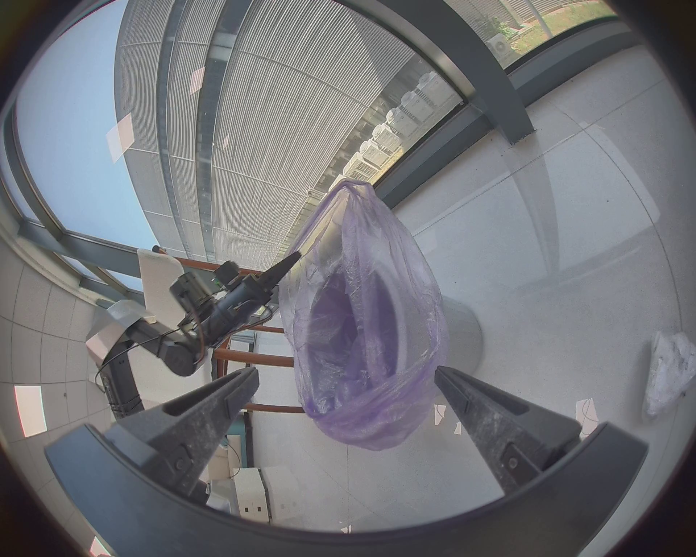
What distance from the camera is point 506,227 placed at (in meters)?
0.266

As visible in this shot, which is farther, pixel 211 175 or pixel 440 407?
pixel 211 175

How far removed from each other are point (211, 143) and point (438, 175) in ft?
2.161

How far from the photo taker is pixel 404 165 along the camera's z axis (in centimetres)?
46.2

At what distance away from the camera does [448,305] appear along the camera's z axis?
34.5 cm

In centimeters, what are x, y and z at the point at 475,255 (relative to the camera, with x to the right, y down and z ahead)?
(24.6, -4.7, 31.5)

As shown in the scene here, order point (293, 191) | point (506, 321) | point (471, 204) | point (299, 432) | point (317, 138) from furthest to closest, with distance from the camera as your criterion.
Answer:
point (299, 432), point (293, 191), point (317, 138), point (471, 204), point (506, 321)

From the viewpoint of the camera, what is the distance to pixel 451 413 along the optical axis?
27.3 centimetres

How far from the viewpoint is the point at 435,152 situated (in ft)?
1.224

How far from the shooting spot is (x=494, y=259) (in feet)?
0.922

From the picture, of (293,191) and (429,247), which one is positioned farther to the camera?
(293,191)

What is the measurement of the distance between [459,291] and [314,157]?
0.532 metres

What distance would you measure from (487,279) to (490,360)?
140 mm

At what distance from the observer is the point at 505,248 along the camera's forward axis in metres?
0.266

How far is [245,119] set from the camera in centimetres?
36.2

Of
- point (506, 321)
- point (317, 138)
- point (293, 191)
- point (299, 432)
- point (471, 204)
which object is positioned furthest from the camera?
point (299, 432)

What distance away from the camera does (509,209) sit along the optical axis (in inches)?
10.33

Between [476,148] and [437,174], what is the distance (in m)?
0.119

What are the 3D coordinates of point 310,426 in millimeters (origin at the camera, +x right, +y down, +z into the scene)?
(-169, 669, 720)

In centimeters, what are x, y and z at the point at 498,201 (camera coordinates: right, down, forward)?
(28.9, -15.1, 28.2)

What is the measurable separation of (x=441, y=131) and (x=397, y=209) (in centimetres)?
24.6

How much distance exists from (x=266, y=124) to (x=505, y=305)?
0.674 m

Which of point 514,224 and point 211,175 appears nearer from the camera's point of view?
point 514,224
